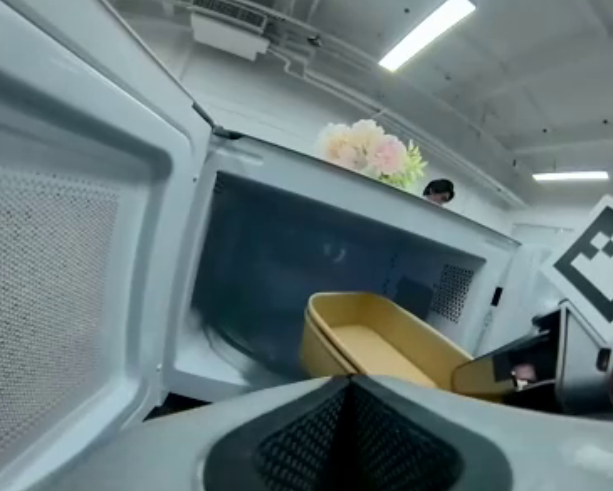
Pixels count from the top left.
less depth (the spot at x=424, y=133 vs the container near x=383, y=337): the container near x=383, y=337
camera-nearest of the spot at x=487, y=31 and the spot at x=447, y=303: the spot at x=447, y=303
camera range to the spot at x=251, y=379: 23.0 cm
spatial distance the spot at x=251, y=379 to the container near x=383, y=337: 14.1 cm
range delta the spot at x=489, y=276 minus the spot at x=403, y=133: -334.5 cm
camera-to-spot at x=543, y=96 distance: 228.8 cm
